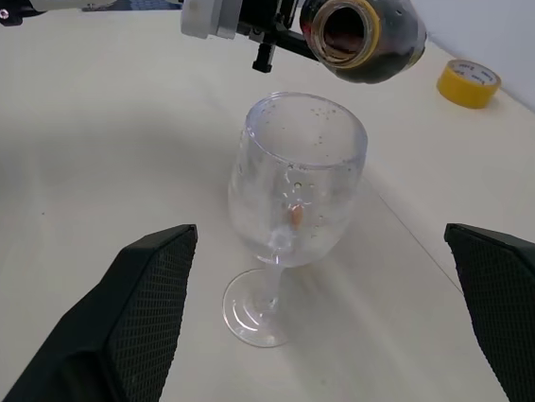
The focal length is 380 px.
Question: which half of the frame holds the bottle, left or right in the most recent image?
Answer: right

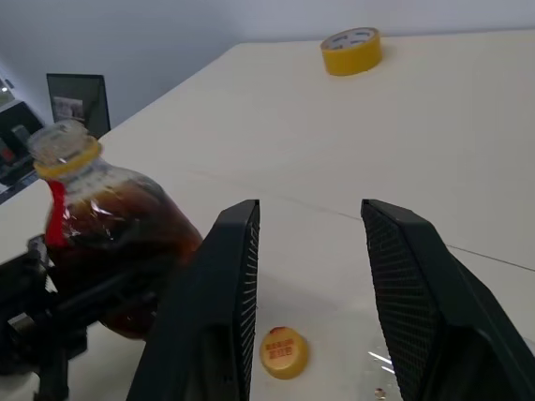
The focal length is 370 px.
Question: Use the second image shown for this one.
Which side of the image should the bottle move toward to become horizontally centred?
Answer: right

